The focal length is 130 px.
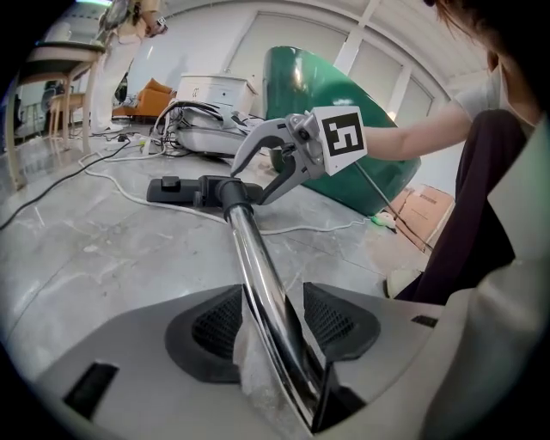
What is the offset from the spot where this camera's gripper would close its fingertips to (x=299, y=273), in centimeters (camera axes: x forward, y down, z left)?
(8.7, 3.1, -3.0)

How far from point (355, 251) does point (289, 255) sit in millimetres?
229

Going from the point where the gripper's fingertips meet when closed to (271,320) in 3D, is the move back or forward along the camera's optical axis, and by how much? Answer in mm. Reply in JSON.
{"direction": "back", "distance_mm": 36}

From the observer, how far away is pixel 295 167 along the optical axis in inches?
7.75

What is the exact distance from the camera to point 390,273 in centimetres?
23.8

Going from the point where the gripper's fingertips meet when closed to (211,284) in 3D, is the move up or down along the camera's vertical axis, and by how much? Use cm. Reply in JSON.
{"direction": "down", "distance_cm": 2.0}

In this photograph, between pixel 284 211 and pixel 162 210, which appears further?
pixel 284 211

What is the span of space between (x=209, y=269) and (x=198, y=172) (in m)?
0.351

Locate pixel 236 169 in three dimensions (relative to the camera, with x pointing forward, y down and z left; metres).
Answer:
(0.181, -0.076, 0.058)

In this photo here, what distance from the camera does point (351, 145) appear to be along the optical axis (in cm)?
14.9

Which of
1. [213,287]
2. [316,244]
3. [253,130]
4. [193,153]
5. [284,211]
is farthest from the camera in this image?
[193,153]

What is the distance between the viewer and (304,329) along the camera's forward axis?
0.122 metres

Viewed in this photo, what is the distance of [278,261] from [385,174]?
2.691ft

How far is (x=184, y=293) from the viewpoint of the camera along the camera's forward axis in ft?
0.365

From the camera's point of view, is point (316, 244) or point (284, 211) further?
point (284, 211)

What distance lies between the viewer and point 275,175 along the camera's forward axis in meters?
0.688

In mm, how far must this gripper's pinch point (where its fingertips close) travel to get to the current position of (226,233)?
138

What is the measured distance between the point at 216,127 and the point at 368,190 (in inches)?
33.63

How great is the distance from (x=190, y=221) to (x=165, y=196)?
71 millimetres

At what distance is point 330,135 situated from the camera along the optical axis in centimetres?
14.6

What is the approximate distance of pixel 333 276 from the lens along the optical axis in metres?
0.218

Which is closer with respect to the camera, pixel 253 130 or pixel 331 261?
pixel 253 130

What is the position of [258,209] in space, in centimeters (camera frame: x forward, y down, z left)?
(31.4, -2.9, 4.3)

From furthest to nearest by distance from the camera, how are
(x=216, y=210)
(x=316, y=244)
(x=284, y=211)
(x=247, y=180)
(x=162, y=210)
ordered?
(x=247, y=180)
(x=284, y=211)
(x=316, y=244)
(x=216, y=210)
(x=162, y=210)

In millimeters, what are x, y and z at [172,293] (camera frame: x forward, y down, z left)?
(105, 77, 109)

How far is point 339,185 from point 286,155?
625mm

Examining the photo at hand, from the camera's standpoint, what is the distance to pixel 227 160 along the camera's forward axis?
0.624 meters
